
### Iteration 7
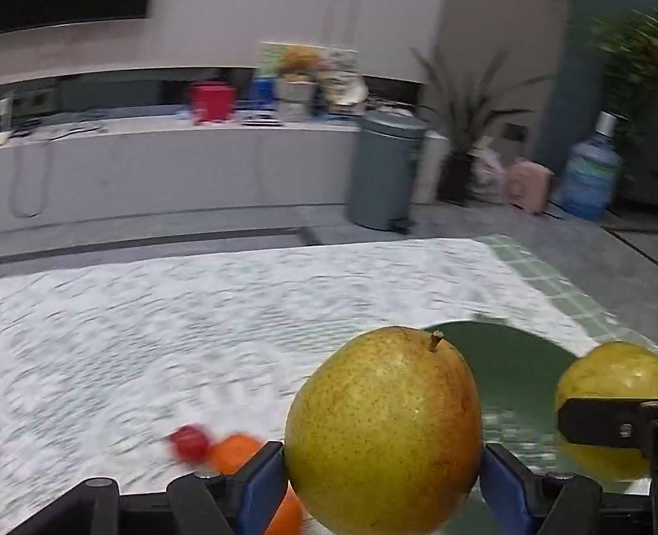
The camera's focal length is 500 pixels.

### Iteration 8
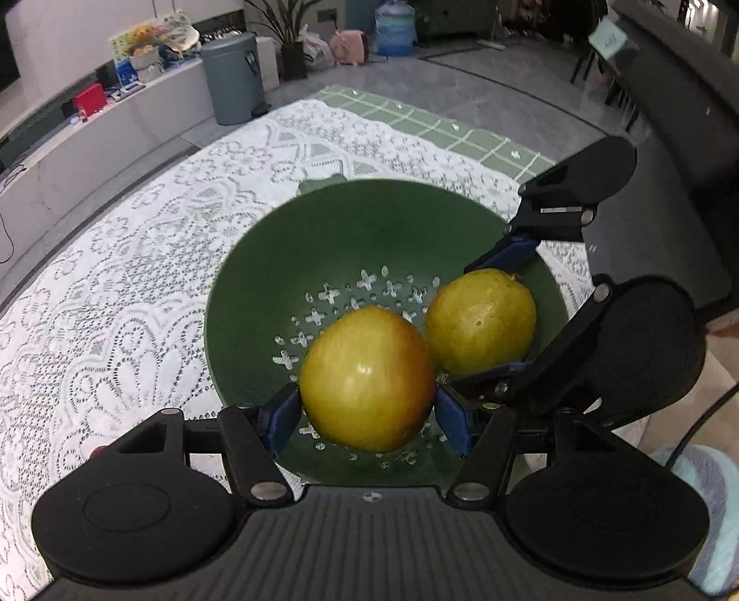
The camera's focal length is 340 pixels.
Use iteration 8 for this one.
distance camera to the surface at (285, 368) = 0.23 m
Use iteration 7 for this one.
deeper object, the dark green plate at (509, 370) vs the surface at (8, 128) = The surface at (8, 128)
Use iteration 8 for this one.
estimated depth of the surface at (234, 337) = 0.18 m
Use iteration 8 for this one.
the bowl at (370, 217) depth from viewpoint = 0.24 m
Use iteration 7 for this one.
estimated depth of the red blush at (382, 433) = 0.12 m
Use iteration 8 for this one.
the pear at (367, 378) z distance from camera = 0.12 m
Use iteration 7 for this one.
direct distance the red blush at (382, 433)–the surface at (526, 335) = 0.31 m
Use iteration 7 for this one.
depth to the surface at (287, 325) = 0.50 m
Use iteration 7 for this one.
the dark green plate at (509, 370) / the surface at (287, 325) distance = 0.22 m
